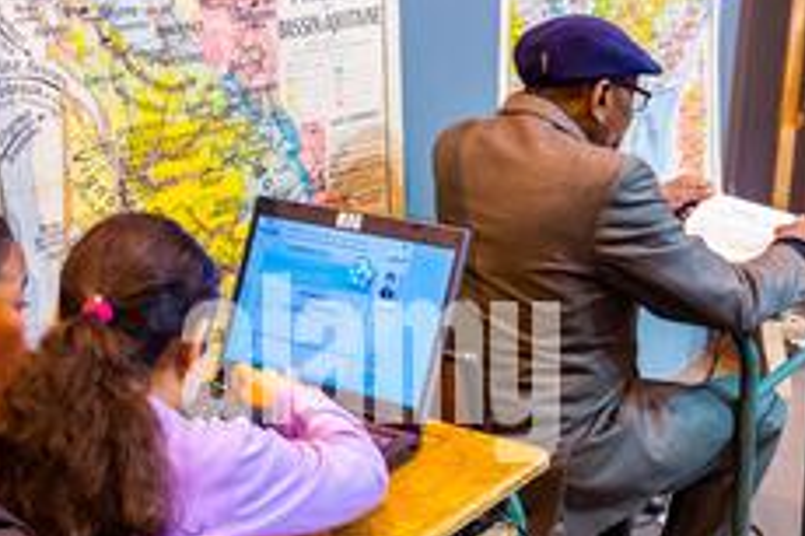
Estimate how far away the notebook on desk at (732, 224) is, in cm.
243.2
